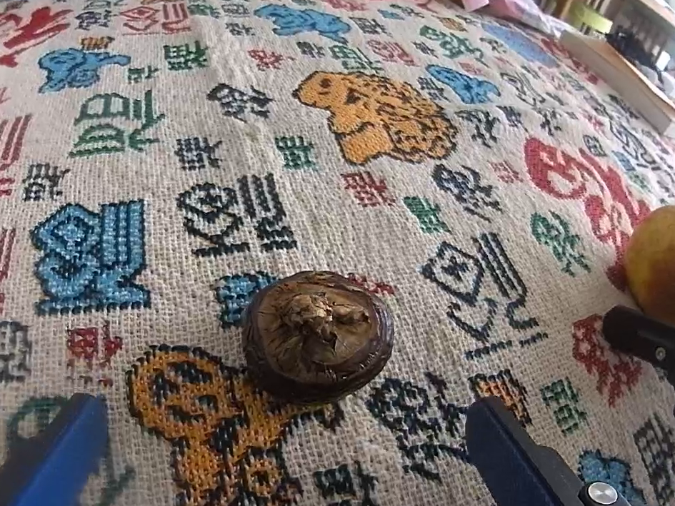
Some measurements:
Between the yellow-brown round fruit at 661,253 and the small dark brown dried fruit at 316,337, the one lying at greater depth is the yellow-brown round fruit.
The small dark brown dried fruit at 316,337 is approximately 41 millimetres in width.
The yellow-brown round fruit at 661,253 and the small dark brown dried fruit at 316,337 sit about 177 millimetres from each other.
